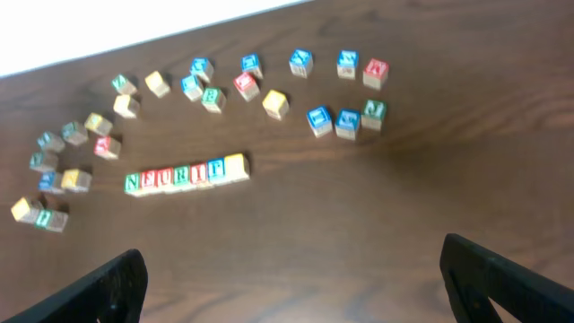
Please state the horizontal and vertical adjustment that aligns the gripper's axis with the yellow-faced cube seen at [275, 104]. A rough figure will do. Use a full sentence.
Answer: To center the yellow-faced cube seen at [275, 104] on the tool axis, the gripper moves 17 millimetres left and 43 millimetres down.
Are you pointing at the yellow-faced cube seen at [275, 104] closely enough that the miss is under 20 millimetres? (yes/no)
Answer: no
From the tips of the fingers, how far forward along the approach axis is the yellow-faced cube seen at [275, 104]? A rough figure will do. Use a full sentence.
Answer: The along-axis distance from the fingertips to the yellow-faced cube seen at [275, 104] works out to 396 millimetres.
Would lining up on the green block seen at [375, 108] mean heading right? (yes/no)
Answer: yes
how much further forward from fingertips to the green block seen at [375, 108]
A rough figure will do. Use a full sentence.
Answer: In the gripper's forward direction, the gap from the tips to the green block seen at [375, 108] measures 354 millimetres.
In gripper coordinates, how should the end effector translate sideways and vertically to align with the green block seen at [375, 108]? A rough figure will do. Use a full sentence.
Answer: The alignment correction needed for the green block seen at [375, 108] in the tool frame is 133 millimetres right and 38 millimetres down.
